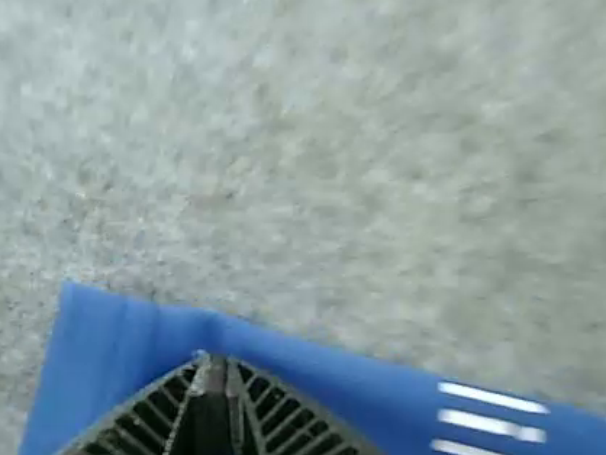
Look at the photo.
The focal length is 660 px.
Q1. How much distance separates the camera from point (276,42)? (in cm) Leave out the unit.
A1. 16

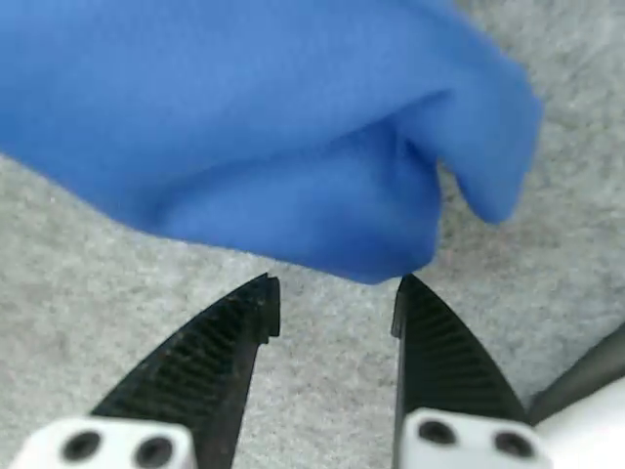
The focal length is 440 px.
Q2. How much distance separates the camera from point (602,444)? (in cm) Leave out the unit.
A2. 12

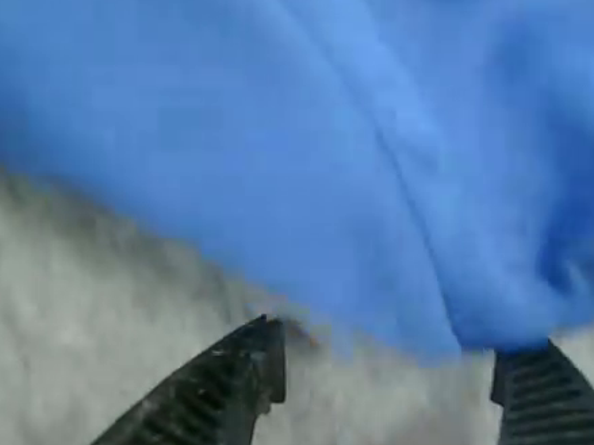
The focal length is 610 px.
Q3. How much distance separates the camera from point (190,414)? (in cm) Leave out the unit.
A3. 10

